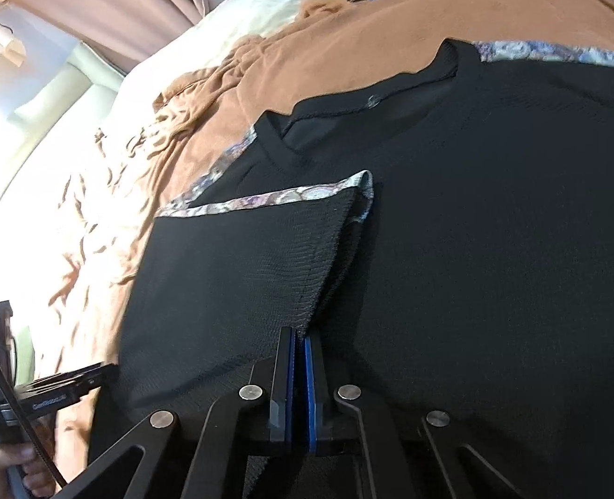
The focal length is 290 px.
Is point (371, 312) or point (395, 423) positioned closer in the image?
point (395, 423)

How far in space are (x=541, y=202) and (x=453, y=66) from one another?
14.0 cm

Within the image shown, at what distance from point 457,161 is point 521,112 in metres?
0.06

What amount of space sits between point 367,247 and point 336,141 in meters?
0.10

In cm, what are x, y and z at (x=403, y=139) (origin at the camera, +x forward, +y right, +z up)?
(19.1, 6.7, 7.7)

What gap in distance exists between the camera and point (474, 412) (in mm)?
99

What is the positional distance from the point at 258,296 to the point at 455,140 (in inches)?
6.37

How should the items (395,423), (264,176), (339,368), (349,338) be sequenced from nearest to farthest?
(395,423), (339,368), (349,338), (264,176)

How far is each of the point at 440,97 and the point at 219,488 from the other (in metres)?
0.25

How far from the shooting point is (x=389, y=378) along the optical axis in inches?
4.93

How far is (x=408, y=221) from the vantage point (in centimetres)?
16.0

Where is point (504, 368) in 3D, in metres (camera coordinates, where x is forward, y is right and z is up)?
(0.102, 0.087, -0.050)

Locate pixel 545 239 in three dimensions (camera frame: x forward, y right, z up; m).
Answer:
(0.117, 0.122, 0.007)

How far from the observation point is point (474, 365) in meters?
0.11

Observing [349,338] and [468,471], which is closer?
[468,471]

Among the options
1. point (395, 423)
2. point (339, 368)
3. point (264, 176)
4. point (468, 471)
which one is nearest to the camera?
point (468, 471)

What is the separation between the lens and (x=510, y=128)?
149 mm

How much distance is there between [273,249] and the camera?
0.18 m

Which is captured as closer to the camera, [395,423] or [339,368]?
[395,423]

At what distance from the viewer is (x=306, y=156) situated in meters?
0.23

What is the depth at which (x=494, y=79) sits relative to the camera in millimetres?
164

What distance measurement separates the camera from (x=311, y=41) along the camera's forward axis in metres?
0.30

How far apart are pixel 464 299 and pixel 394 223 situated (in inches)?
2.31
